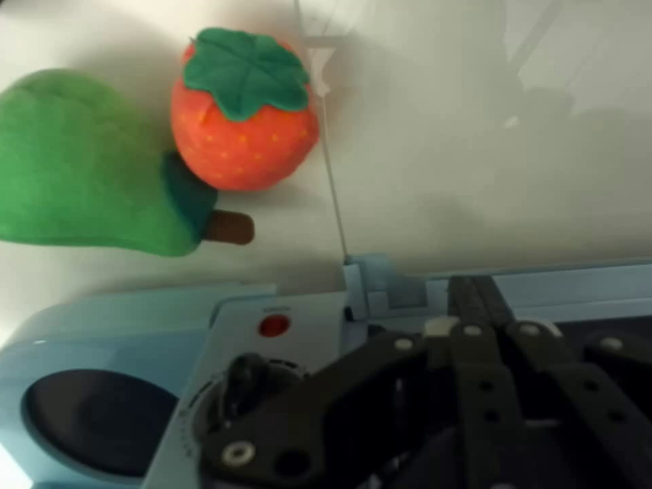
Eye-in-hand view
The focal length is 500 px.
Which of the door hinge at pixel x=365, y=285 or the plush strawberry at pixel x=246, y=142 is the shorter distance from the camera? The plush strawberry is nearer the lens.
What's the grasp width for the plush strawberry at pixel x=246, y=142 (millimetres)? Around 46 mm across.
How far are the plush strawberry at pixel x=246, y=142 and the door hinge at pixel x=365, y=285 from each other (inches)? About 3.1 in, straight-line.
